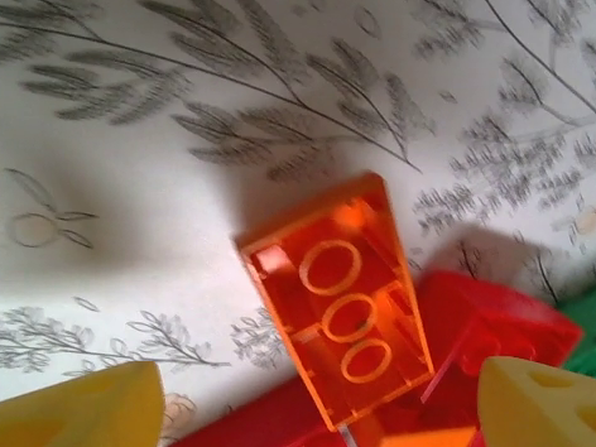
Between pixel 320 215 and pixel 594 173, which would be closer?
pixel 320 215

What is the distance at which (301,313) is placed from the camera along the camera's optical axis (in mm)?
110

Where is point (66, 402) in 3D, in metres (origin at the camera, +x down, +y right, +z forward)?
(0.027, -0.035, 0.076)

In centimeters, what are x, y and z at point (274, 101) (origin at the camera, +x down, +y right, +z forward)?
(-2.6, -0.5, 10.4)

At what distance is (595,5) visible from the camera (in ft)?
0.392

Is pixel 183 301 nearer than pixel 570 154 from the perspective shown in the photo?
Yes

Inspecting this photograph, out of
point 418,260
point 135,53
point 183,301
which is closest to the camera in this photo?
point 135,53

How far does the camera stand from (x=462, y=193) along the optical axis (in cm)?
13.5

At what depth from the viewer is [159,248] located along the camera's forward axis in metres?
0.112

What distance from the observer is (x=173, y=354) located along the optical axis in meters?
0.128

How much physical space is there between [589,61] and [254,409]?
133 mm

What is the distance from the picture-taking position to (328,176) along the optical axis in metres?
0.118

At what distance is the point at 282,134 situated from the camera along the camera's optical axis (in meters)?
0.109

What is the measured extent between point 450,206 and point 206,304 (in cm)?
7.1

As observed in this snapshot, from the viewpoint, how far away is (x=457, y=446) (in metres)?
0.137

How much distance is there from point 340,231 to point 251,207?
23 millimetres

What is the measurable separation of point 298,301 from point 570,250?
107 mm
